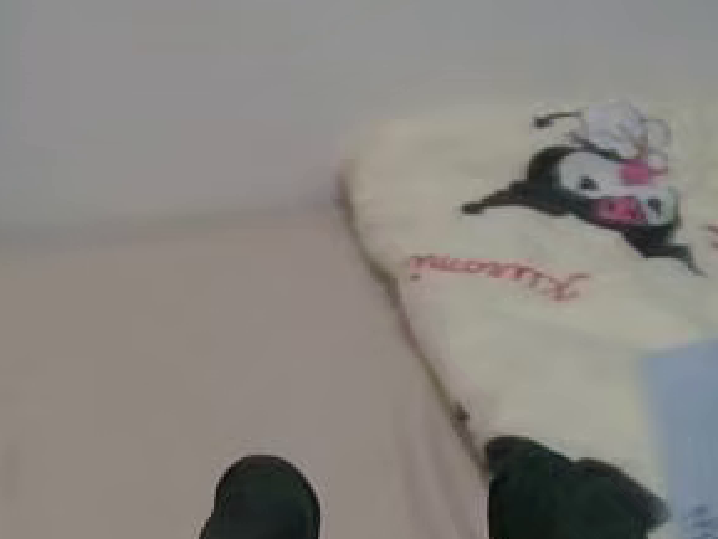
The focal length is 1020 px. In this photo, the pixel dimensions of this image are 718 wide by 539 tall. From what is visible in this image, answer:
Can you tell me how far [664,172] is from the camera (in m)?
0.991

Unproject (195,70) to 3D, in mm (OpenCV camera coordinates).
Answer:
(-152, -181, 958)

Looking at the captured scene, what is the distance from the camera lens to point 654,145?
39.83 inches

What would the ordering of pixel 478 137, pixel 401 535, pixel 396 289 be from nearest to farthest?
pixel 401 535 < pixel 396 289 < pixel 478 137

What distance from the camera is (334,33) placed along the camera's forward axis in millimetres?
971

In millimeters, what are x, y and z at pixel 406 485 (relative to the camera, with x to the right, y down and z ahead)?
(32, 149, 687)

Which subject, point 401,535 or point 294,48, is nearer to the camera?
point 401,535

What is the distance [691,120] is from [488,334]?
1.354ft

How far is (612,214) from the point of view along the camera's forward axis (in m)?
0.931

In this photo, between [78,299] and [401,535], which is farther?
[78,299]

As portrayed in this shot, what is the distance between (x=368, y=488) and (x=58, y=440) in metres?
0.235

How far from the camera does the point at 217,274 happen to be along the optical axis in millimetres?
928

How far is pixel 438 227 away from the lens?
0.900 meters

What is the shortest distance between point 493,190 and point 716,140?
24.8cm

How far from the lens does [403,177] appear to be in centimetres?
96.6

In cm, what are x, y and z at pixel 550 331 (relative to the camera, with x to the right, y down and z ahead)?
(14.2, 4.8, 76.6)

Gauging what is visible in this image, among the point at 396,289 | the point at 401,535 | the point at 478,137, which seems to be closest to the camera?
the point at 401,535

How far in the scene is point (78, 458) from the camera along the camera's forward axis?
715 mm

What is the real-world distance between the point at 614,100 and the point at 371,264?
308 mm

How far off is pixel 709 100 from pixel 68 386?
0.697 m

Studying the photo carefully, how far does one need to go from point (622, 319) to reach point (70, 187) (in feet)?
1.737

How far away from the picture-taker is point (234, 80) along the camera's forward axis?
38.18 inches
